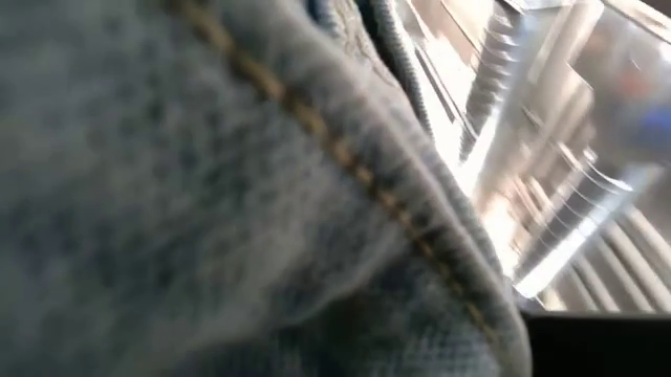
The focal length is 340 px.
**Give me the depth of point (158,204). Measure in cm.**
4

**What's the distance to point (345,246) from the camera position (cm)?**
5

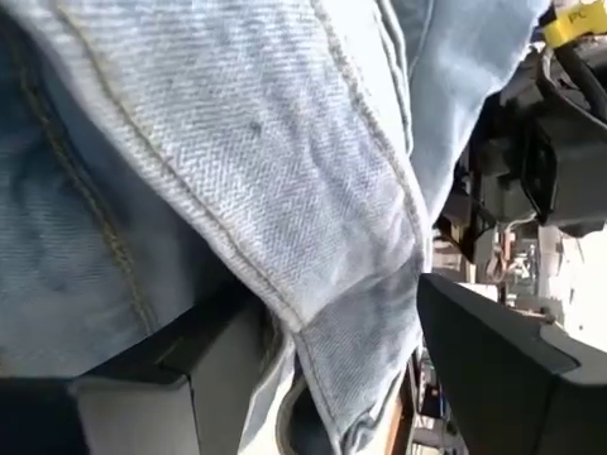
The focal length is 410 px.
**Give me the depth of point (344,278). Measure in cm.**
10

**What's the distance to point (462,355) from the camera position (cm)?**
8

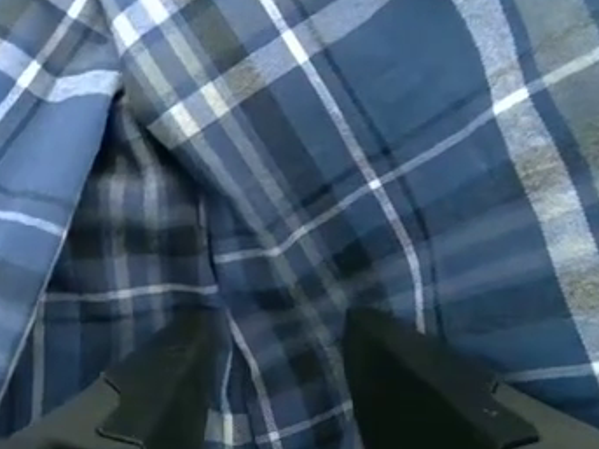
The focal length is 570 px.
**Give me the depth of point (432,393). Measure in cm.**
7

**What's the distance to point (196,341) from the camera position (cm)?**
9

